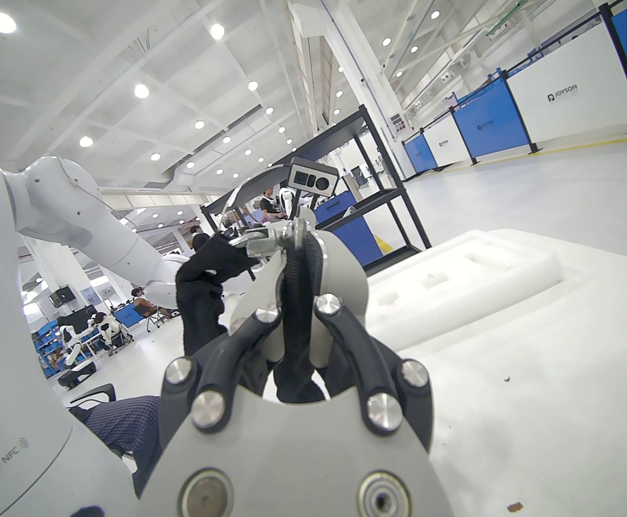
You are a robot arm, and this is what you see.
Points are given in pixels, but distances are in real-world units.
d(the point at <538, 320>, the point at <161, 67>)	16.6 feet
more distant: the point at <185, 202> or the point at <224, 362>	the point at <185, 202>
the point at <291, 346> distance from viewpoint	0.4 feet
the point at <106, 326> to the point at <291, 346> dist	18.5 feet
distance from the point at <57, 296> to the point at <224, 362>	20.2 feet
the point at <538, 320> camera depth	0.9 feet
